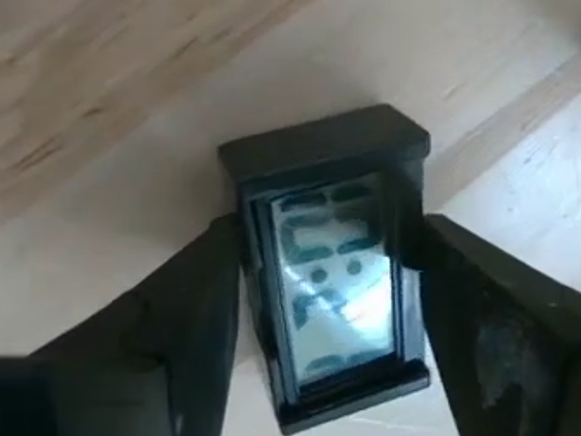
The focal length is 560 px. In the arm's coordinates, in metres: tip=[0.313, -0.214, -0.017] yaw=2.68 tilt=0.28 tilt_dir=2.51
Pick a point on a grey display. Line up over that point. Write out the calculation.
Grey display: pixel (326, 176)
Where the gripper would land: (333, 244)
Error right in the picture ≈ -0.008 m
Error up in the picture ≈ 0.024 m
Picture right, in the arm's axes = (cos(yaw), sin(yaw)) = (cos(2.68), sin(2.68)) = (-0.895, 0.445)
Picture up, in the arm's axes = (-sin(yaw), cos(yaw)) = (-0.445, -0.895)
Move = error right × picture right + error up × picture up = -0.008 × (-0.895, 0.445) + 0.024 × (-0.445, -0.895) = (-0.004, -0.025) m
New position = tip + move = (0.313, -0.214) + (-0.004, -0.025) = (0.309, -0.239) m
Distance to move = √((-0.004)² + (-0.025)²) = 0.025 m
Already lined up (within 0.02 m)? 0.025 ≥ 0.02, so no
